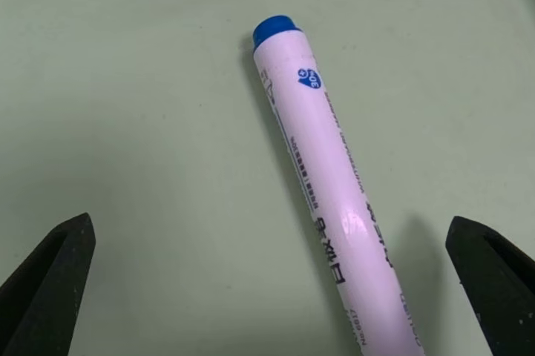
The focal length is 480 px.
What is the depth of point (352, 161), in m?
0.132
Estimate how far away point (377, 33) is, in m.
0.150
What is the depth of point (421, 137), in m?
0.144
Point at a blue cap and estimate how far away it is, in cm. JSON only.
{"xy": [278, 24], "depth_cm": 13.8}
